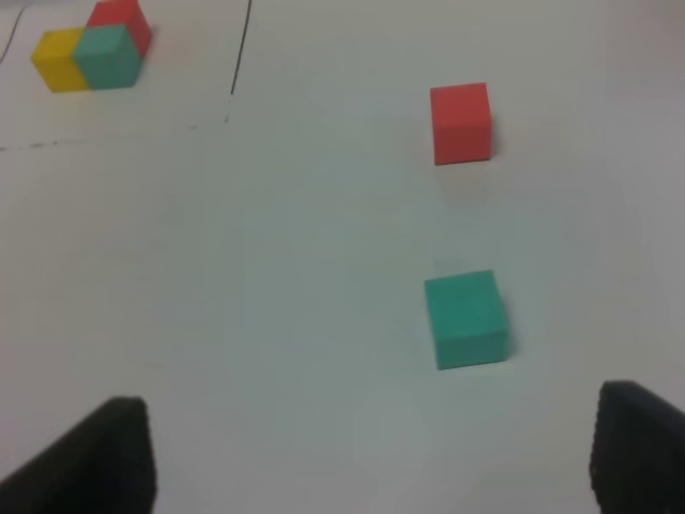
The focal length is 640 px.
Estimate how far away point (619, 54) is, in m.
0.530
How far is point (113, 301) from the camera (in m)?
0.455
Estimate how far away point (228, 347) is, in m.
0.418
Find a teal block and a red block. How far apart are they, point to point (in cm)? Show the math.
Teal block: pixel (465, 318), depth: about 36.5 cm
Red block: pixel (460, 122), depth: about 45.2 cm
Offset across the image: about 13.0 cm
Depth offset = 45.2 - 36.5 = 8.7 cm
Straight-line distance = sqrt(offset across the image^2 + depth offset^2) = sqrt(13.0^2 + 8.7^2) = 15.6 cm
